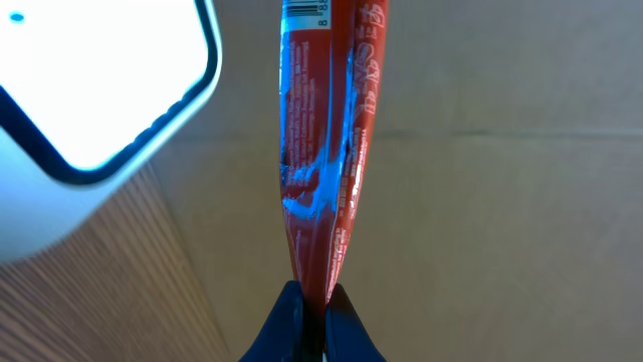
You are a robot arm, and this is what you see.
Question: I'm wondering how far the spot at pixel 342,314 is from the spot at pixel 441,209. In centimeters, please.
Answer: ~23.0 cm

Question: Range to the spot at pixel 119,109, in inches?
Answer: 4.1 in from the camera.

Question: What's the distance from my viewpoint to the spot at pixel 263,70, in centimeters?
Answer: It's 21.6 cm away.

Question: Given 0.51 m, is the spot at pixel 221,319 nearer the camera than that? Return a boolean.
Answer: true

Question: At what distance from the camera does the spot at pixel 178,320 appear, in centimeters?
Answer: It's about 27.4 cm away.

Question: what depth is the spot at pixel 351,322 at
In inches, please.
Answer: The camera is 2.7 in from the spot at pixel 351,322.

